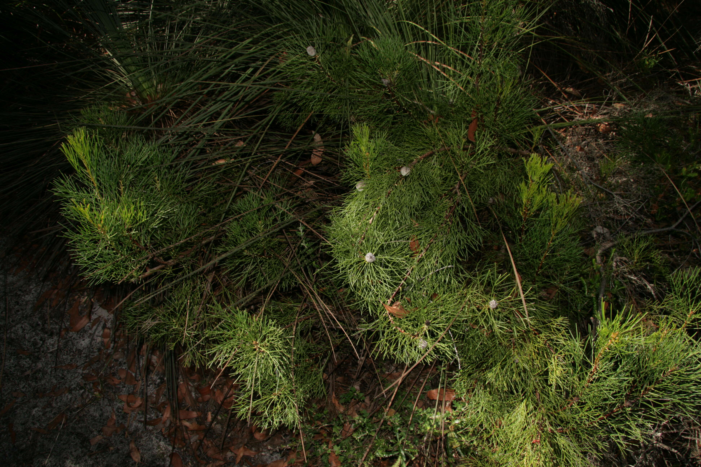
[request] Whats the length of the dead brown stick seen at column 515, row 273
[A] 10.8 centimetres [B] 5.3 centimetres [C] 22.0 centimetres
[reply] C
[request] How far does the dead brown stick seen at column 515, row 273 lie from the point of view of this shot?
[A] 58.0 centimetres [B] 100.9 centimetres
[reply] B
